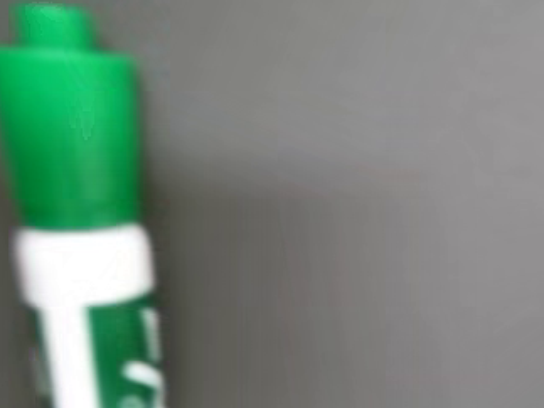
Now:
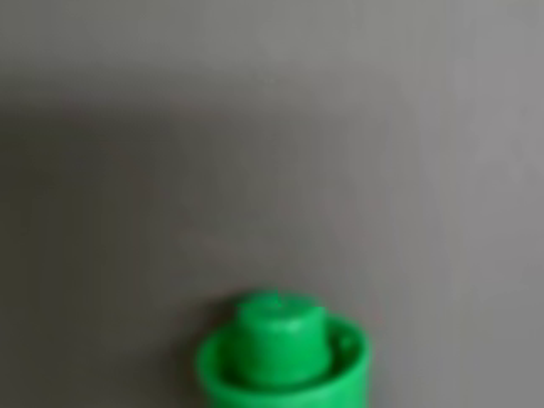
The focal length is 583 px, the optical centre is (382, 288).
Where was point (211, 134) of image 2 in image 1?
[235, 312]
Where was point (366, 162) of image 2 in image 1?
[334, 343]
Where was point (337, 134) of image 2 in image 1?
[317, 323]
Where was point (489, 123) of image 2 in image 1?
[418, 331]
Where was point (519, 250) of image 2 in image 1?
out of view
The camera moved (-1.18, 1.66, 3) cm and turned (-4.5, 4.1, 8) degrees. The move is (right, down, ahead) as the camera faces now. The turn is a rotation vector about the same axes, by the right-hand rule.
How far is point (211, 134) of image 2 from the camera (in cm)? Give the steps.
Match in image 1: (235, 312)
Lens distortion: small
With the camera's turn undone = (235, 312) rotated by (4.5, -4.1, -8) degrees = (192, 290)
Shift in y = 290 − 134 = 156 px
Pixels from centre = 290 − 288 = 2 px
Depth = (focal length × move down − pixels from centre × move ahead) / shift = (583 × 1.66 − 2 × 3) / 156 = (967.78 − 6) / 156 = 961.78 / 156 = 6.2 cm
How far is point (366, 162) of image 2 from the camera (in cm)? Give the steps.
Match in image 1: (334, 343)
Lens distortion: small
With the camera's turn undone = (334, 343) rotated by (4.5, -4.1, -8) degrees = (297, 307)
Shift in y = 307 − 162 = 145 px
Pixels from centre = 307 − 288 = 19 px
Depth = (focal length × move down − pixels from centre × move ahead) / shift = (583 × 1.66 − 19 × 3) / 145 = (967.78 − 57) / 145 = 910.78 / 145 = 6.3 cm
